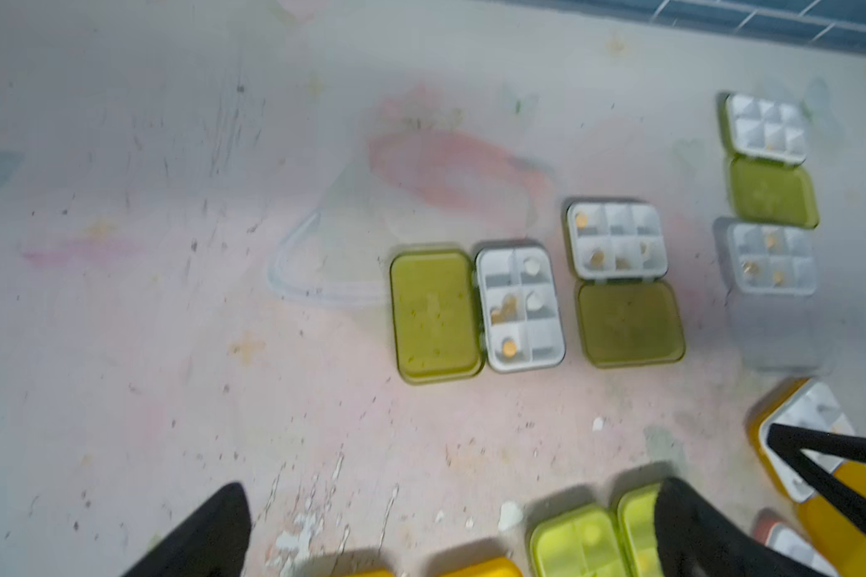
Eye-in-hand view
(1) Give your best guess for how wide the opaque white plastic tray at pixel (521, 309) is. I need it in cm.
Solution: 6.3 centimeters
